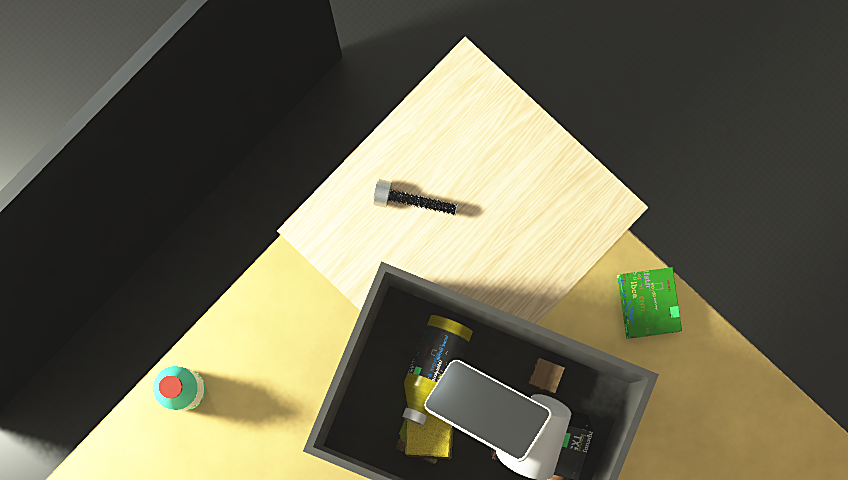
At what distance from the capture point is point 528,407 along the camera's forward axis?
88.31 inches

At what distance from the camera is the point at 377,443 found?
245.2cm

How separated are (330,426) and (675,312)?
0.500 metres

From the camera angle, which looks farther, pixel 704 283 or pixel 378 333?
pixel 704 283

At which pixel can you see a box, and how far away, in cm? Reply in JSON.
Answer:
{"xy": [649, 303], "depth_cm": 244.6}

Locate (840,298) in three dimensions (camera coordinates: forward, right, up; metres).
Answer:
(3.364, 0.789, -0.111)

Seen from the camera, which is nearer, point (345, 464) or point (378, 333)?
point (345, 464)

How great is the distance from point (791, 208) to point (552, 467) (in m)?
1.281

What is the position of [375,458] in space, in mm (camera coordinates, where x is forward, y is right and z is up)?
(2450, -67, -302)

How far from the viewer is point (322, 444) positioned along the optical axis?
2.424m

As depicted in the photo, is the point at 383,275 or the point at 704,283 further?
the point at 704,283

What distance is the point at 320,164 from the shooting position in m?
3.395

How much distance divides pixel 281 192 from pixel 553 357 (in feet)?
3.479

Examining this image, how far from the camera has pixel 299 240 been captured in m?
2.486

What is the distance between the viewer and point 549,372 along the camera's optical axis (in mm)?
2425

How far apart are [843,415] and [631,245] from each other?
40.98 inches

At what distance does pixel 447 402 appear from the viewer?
2284 millimetres

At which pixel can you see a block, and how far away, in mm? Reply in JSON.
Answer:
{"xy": [546, 375], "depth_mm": 2425}

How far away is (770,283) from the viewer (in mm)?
3367
